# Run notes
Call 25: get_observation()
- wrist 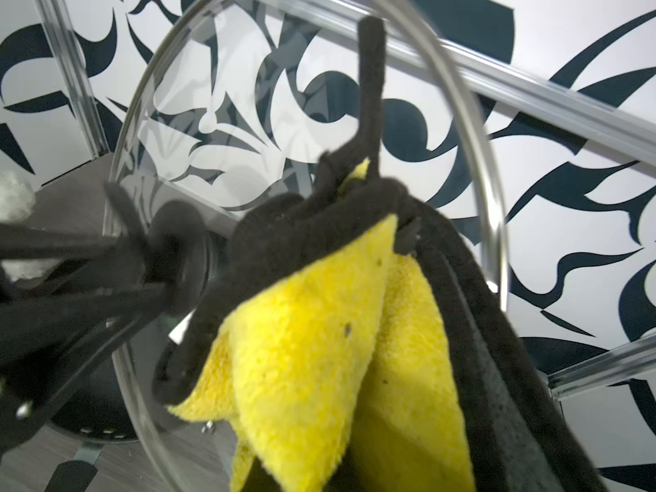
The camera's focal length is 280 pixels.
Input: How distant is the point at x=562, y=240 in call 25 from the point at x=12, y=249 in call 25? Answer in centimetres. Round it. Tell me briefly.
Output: Roughly 60 cm in a straight line.
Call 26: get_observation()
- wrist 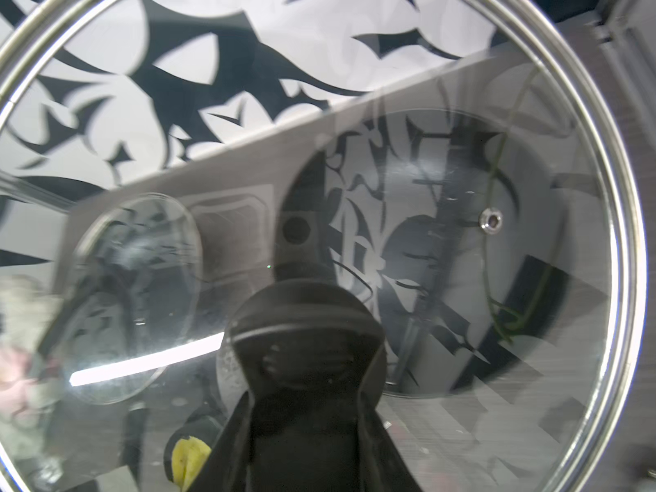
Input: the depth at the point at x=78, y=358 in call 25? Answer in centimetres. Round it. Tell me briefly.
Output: I'd say 11 cm.
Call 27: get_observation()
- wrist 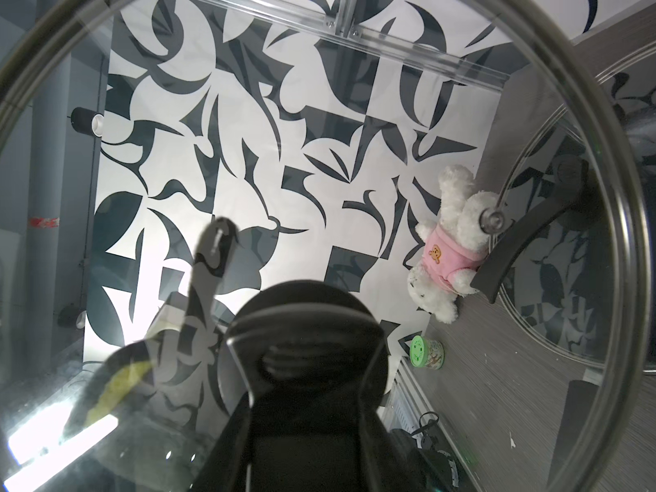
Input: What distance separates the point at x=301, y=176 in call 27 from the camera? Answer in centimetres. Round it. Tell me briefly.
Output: That's 72 cm.
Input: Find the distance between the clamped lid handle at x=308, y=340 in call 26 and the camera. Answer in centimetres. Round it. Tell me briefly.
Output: The clamped lid handle at x=308, y=340 in call 26 sits about 8 cm away.
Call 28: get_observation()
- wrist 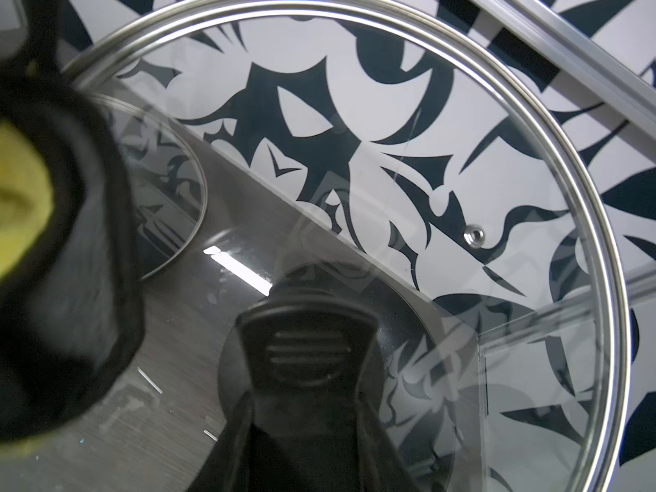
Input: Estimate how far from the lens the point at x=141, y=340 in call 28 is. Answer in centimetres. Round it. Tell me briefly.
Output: I'd say 9 cm.
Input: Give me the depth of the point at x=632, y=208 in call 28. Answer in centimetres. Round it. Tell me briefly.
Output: The point at x=632, y=208 in call 28 sits about 42 cm away.
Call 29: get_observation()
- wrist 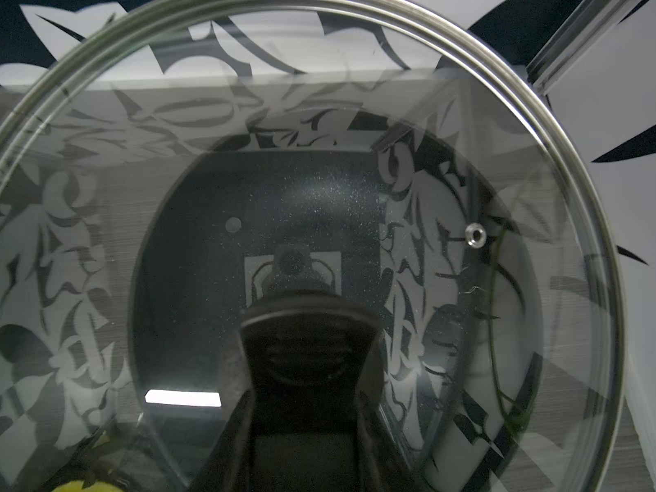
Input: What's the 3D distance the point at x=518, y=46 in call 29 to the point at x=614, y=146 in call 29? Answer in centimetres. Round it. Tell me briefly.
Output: About 17 cm.
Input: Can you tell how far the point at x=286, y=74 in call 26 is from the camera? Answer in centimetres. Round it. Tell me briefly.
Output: Looks like 46 cm.
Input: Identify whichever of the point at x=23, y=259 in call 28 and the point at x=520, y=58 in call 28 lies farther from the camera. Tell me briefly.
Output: The point at x=520, y=58 in call 28 is further away.
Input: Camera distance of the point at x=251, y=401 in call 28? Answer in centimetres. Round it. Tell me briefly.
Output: The point at x=251, y=401 in call 28 sits about 8 cm away.
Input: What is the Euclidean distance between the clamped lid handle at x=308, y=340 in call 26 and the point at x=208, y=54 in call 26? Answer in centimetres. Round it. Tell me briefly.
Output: About 49 cm apart.
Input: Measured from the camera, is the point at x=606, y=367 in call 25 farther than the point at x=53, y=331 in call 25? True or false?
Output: true
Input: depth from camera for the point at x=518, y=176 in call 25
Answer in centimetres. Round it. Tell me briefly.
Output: I'd estimate 42 cm.
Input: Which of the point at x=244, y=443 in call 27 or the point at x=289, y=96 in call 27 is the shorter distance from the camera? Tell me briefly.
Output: The point at x=244, y=443 in call 27, by the look of it.
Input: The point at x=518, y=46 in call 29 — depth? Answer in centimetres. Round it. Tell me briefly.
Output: 38 cm.
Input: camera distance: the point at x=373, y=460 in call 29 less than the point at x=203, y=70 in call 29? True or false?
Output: true
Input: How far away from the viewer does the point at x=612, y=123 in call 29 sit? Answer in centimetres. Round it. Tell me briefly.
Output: Estimated at 35 cm.
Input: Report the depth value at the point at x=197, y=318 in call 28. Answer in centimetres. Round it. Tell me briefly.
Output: That's 37 cm.
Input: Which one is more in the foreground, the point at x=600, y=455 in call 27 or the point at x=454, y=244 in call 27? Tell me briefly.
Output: Pretty sure it's the point at x=600, y=455 in call 27.
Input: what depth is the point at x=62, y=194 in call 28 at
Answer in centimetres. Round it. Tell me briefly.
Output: It's 8 cm away.
